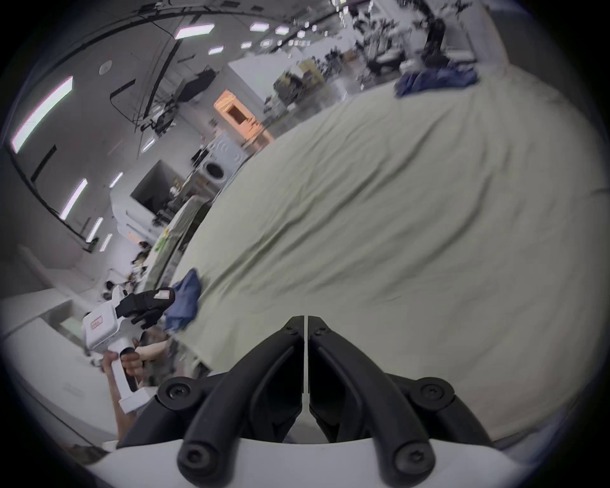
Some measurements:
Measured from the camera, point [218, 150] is 240.7 cm away.
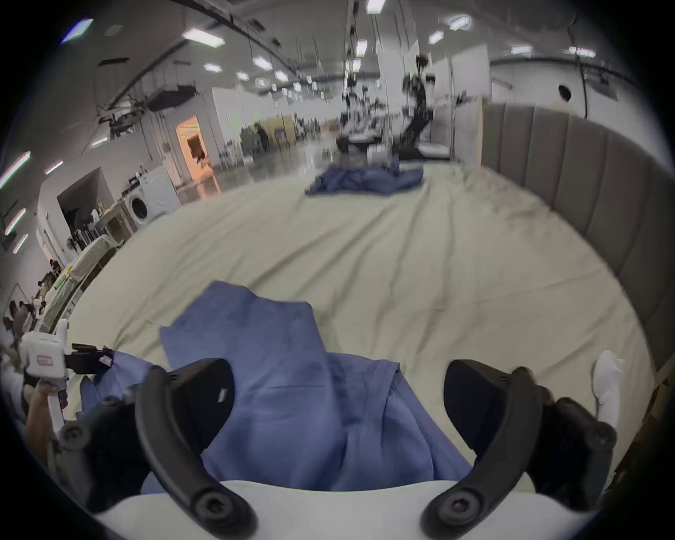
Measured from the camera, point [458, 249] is 30.2 cm away.
